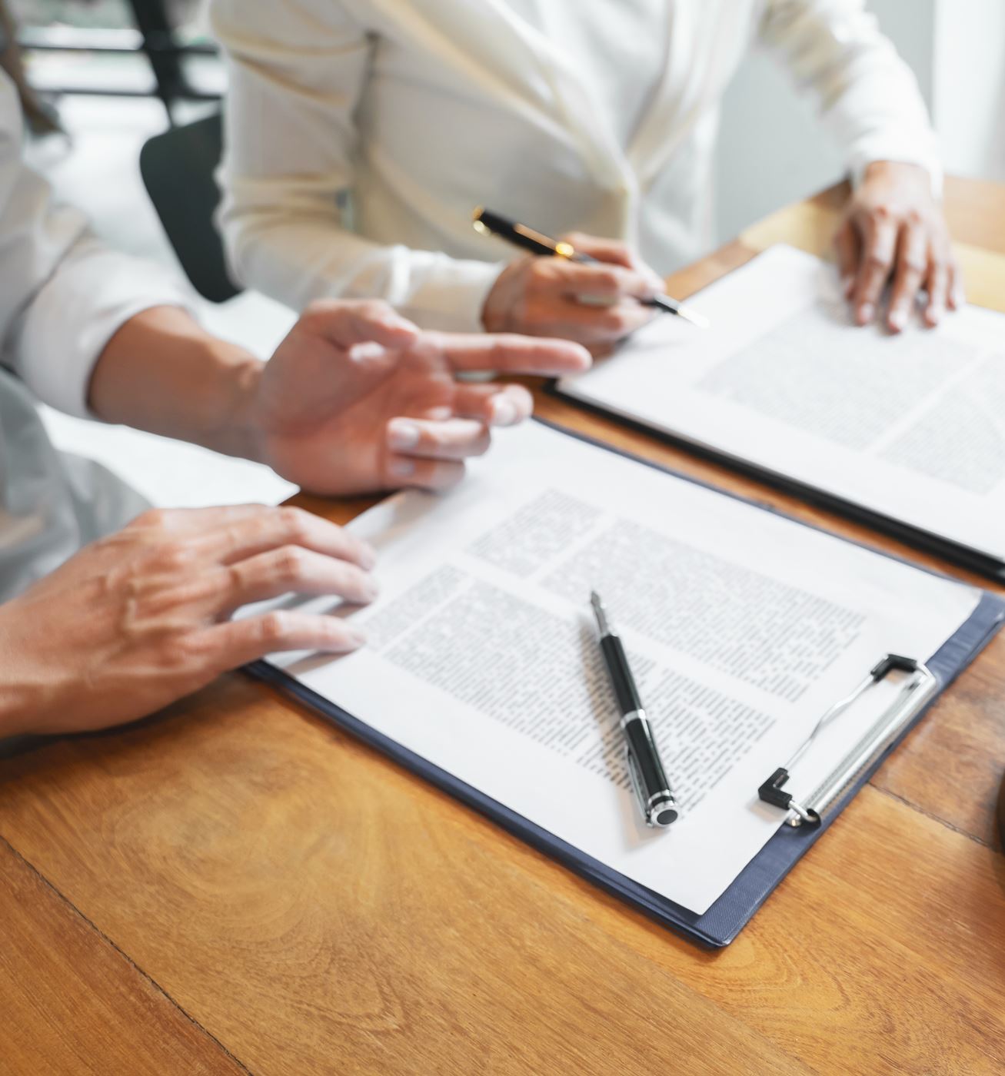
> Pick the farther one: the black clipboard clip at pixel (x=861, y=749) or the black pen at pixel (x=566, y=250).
The more distant is the black pen.
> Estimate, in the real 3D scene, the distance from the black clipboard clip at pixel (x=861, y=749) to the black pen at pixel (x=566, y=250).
Approximately 13.7 inches.
